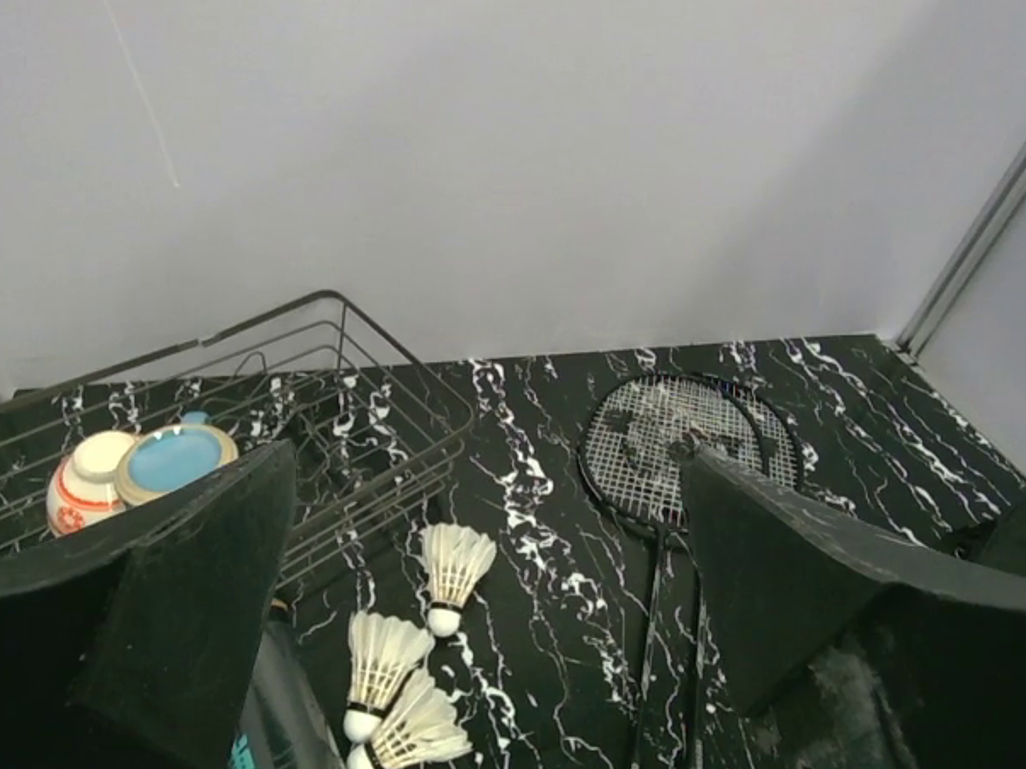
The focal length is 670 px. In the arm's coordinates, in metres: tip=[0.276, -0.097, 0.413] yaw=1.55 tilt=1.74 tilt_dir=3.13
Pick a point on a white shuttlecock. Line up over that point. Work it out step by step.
White shuttlecock: at (388, 645)
Going straight down, the gripper lands: below the picture
Error right in the picture ≈ -0.038 m
Error up in the picture ≈ 0.140 m
Picture right, in the arm's axes = (cos(yaw), sin(yaw)) = (cos(1.55), sin(1.55)) = (0.021, 1.000)
Picture up, in the arm's axes = (-sin(yaw), cos(yaw)) = (-1.000, 0.021)
Move = error right × picture right + error up × picture up = -0.038 × (0.021, 1.000) + 0.140 × (-1.000, 0.021) = (-0.141, -0.035) m
Target = tip + move = (0.276, -0.097) + (-0.141, -0.035) = (0.135, -0.132) m
Distance to move = √((-0.141)² + (-0.035)²) = 0.145 m
Lined up before moving (within 0.02 m)? 0.145 ≥ 0.02, so no
